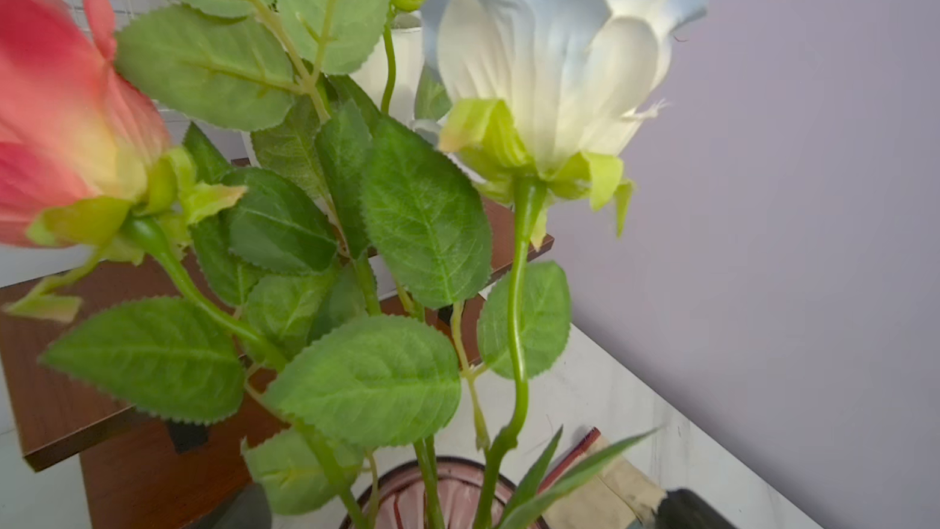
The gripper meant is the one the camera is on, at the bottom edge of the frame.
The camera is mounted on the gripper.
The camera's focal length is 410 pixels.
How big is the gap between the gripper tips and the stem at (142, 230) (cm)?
Distance is 10.9 centimetres.
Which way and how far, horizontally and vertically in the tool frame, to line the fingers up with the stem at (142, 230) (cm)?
Move 8.8 centimetres to the left and 5.0 centimetres up.
